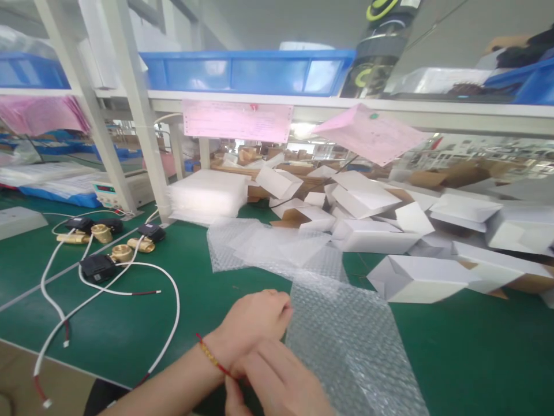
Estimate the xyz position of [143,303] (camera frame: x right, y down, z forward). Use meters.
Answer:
(-0.253, 0.243, 0.307)

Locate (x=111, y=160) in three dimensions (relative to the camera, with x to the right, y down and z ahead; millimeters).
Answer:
(-473, -184, 454)

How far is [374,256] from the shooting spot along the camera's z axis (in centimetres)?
60.5

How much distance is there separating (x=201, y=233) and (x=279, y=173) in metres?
0.424

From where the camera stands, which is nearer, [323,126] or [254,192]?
[323,126]

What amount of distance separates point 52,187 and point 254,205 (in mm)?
772

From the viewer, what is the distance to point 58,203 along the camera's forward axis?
59.7cm

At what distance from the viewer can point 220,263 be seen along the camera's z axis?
434 mm

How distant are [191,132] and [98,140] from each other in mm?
275

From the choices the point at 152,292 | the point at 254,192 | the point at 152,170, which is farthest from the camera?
the point at 254,192

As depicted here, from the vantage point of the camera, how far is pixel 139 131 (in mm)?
393

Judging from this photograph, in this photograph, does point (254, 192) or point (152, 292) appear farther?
point (254, 192)

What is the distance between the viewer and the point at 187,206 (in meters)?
0.540

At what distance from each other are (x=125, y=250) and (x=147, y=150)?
0.327 m

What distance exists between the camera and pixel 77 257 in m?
0.405

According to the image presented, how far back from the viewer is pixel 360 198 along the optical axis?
1.859 feet

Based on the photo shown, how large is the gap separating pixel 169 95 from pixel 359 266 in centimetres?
72.4

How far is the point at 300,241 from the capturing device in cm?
54.4

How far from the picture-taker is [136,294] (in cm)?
31.8

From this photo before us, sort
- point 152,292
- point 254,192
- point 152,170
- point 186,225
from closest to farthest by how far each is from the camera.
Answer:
1. point 152,292
2. point 152,170
3. point 186,225
4. point 254,192

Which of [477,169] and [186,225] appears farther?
[477,169]

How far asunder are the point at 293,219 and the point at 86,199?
0.776 meters

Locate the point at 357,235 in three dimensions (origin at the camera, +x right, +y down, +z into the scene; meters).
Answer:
(0.209, 0.097, 0.533)
